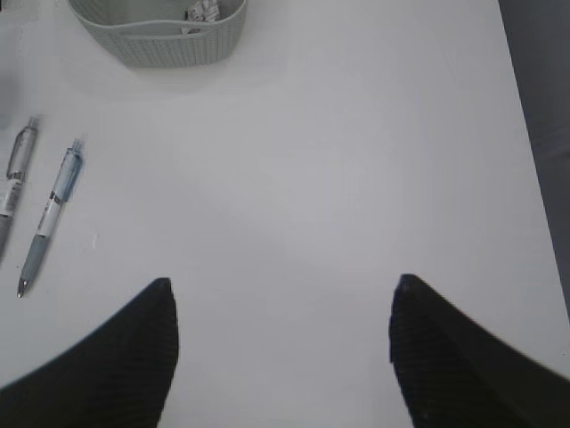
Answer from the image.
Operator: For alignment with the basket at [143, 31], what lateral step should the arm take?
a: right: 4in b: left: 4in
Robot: b: left: 4in
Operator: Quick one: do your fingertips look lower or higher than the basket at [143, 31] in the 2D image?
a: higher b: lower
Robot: b: lower
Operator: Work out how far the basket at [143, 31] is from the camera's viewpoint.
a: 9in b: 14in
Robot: b: 14in
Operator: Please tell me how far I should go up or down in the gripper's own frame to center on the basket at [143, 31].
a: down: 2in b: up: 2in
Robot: b: up: 2in
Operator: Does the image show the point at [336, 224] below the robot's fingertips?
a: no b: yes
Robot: a: no
